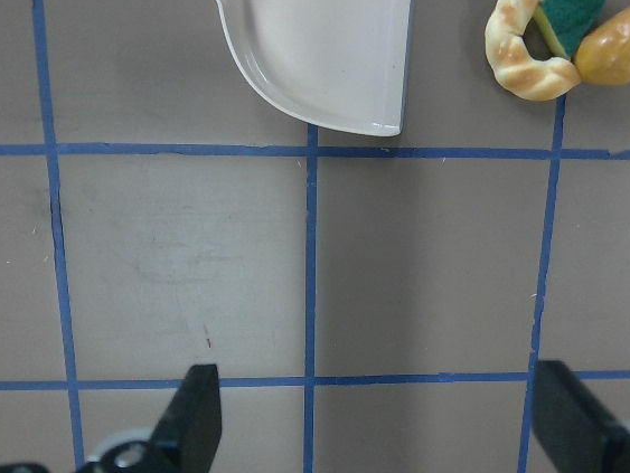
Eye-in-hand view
Not the pixel distance, the real one: how far is the spot at pixel (124, 105) from the point at (318, 40)? (in millimetres) Answer: about 185 millimeters
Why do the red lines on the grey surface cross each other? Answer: The lines crossing on the grey surface are blue, not red, and they form a grid.
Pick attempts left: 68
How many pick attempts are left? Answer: There are 68 pick attempts left.
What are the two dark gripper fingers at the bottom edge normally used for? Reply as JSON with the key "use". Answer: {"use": "grasping and holding objects"}
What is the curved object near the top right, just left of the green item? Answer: A curved bread or pastry, possibly a toy
